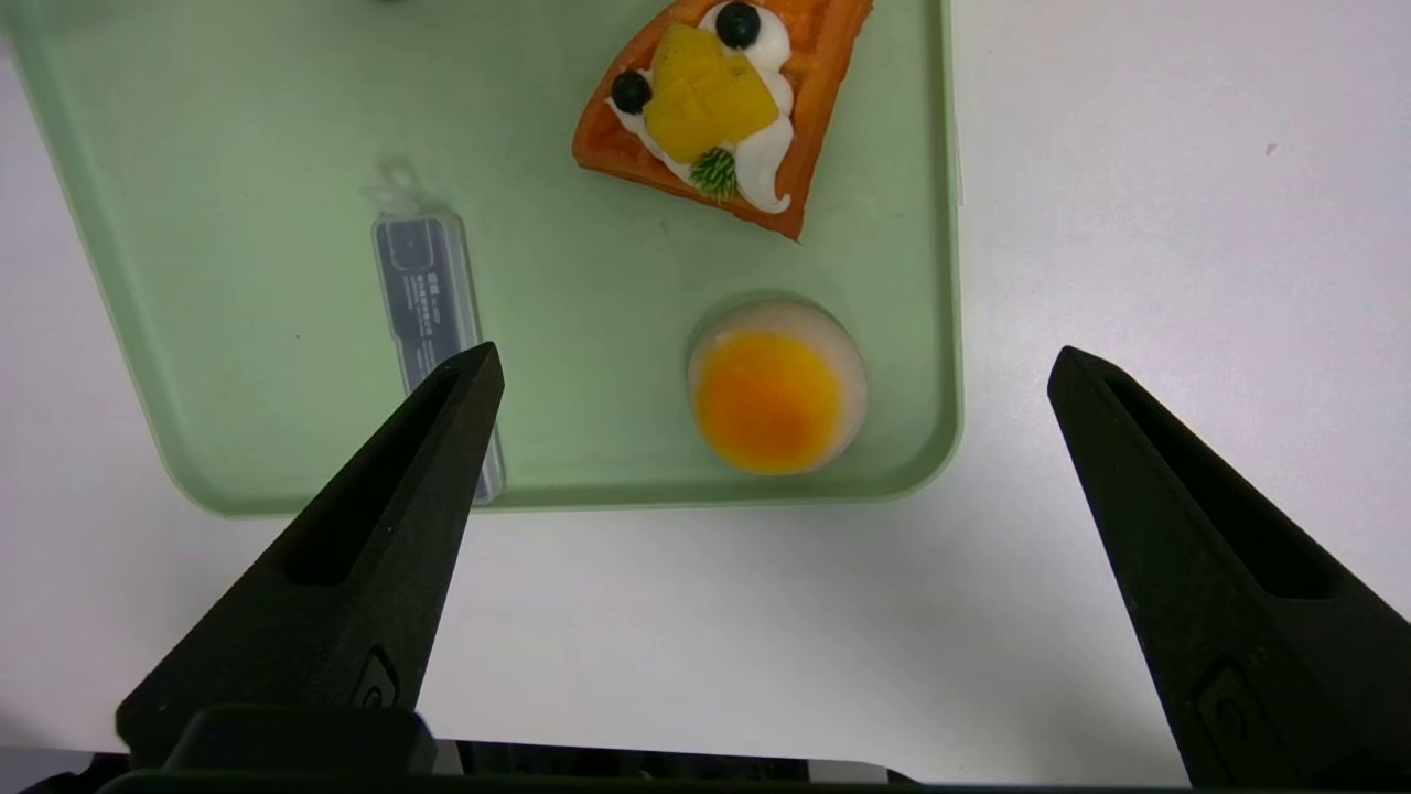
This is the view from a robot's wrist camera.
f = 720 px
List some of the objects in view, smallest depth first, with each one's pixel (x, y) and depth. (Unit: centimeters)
1. waffle with fruit: [671, 113]; 21.7 cm
2. orange and white ball: [775, 387]; 25.8 cm
3. clear plastic case: [422, 259]; 29.1 cm
4. green tray: [214, 160]; 31.2 cm

